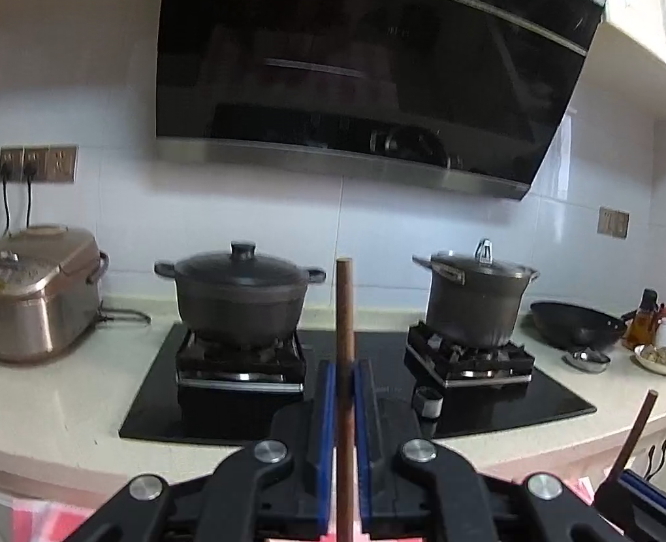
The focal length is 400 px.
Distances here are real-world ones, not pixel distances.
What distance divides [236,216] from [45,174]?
52.7 cm

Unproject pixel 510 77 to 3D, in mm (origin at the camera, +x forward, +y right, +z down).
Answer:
(742, 383, -421)

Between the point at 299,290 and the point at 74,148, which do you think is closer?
the point at 299,290

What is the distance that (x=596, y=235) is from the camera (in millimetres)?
1160

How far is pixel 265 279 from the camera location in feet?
2.047

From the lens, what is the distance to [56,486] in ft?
1.244

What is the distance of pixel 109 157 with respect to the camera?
2.773ft

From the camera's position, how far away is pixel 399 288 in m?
1.056

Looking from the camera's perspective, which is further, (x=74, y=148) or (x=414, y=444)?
(x=74, y=148)

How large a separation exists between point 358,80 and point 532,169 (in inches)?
19.64

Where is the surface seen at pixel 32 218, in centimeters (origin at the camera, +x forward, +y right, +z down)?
(82.8, -78.1, -13.6)

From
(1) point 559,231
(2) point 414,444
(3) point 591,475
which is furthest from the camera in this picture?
(1) point 559,231

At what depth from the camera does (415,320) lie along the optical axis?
1.029m

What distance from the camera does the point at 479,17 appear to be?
25.57 inches

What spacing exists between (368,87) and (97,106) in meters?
0.655

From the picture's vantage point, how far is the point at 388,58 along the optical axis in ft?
2.323

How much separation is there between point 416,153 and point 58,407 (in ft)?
2.782

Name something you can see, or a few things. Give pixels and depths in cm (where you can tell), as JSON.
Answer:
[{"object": "kitchen worktop", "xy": [40, 405], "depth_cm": 46.1}, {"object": "upright brown wooden chopstick", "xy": [345, 315]}]
